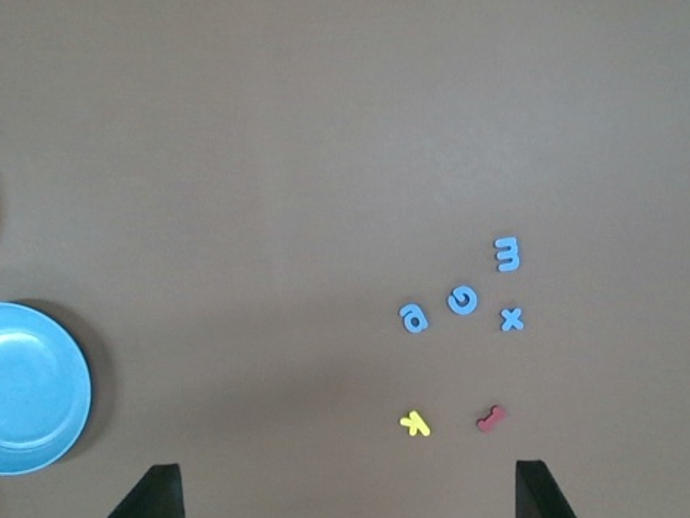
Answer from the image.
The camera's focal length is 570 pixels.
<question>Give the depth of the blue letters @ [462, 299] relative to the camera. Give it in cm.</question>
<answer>63.2</answer>
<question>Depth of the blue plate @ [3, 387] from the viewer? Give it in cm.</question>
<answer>67.9</answer>
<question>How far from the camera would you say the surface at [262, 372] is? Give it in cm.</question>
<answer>65.9</answer>
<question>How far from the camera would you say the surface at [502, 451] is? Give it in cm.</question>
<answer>64.2</answer>
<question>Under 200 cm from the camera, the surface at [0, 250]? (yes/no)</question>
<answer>Yes</answer>
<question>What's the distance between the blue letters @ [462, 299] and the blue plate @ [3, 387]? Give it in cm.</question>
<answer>54.0</answer>
